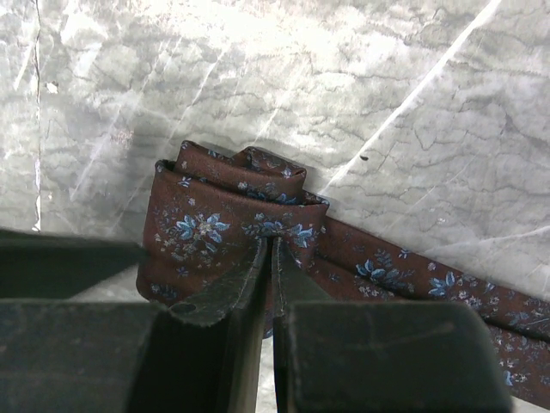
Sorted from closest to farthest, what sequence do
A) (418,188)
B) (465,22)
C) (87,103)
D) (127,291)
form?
(465,22), (418,188), (87,103), (127,291)

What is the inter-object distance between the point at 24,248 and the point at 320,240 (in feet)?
0.392

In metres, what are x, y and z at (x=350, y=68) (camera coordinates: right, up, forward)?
(0.029, 0.056, 0.140)

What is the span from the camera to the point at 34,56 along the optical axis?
167 millimetres

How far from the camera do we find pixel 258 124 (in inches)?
6.10

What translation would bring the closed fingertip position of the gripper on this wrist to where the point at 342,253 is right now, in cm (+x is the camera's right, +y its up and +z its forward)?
(3.5, -0.5, 1.3)

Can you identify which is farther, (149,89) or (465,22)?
(149,89)

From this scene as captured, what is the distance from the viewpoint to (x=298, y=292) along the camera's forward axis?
86 millimetres

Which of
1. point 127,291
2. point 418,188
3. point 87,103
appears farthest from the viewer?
point 127,291

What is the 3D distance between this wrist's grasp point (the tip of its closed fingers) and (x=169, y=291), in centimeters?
5.0

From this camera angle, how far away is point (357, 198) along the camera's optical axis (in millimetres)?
156

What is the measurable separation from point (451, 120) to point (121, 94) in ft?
0.497

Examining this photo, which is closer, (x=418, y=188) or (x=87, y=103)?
(x=418, y=188)

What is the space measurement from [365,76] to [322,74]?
0.018 m

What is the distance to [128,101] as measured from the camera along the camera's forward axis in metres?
0.165

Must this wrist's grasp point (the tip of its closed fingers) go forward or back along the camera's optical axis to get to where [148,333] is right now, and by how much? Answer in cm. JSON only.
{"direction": "back", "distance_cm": 11.0}

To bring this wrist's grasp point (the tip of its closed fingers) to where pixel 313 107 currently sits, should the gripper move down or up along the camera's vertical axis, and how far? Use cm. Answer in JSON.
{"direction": "up", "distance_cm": 6.1}

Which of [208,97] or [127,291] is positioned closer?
[208,97]

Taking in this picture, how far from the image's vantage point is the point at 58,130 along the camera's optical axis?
178 millimetres

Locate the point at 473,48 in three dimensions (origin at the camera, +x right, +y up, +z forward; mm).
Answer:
(74, 60, 128)

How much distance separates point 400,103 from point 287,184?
5.8cm

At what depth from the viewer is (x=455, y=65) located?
131mm

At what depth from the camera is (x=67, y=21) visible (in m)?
0.158

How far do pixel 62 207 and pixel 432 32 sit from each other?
20.8 centimetres

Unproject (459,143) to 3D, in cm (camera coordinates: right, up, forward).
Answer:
(7.4, 2.6, 14.0)

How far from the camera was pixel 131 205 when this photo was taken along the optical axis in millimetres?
184

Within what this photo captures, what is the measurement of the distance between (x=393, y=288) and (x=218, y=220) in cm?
8.9
